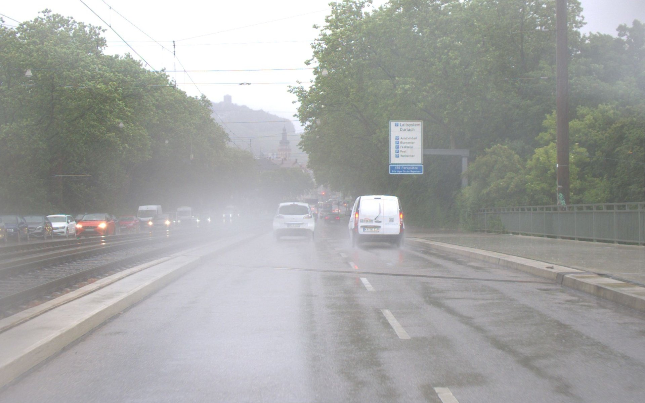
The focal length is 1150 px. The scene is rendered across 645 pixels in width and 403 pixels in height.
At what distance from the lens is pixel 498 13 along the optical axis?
6539 cm

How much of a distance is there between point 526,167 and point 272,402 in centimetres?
4652

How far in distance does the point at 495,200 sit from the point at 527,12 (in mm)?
13401

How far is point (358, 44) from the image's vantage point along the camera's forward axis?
68.6 meters

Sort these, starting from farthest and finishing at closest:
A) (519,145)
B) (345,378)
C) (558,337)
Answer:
1. (519,145)
2. (558,337)
3. (345,378)

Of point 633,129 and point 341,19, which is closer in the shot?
point 633,129

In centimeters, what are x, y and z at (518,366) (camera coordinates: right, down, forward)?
(171, 145, 992)

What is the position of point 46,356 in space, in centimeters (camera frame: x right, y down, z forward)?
(-230, 133, 968)

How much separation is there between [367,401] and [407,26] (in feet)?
194

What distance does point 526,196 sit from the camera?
2055 inches

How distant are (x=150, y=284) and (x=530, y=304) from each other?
530 centimetres

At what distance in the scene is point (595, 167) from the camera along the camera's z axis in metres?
53.4

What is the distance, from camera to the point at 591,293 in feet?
57.4

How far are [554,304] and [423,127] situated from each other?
50.9 meters

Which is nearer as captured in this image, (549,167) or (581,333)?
(581,333)

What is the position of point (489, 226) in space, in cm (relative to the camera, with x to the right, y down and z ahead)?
(849, 145, 5780)

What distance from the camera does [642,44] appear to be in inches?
2633

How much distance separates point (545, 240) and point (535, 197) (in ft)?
25.4

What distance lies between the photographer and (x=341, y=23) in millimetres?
70492

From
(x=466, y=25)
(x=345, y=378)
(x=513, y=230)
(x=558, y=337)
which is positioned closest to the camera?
(x=345, y=378)

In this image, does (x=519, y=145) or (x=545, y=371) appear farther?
(x=519, y=145)

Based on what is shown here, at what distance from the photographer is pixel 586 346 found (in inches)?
449

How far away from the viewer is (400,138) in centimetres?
6601
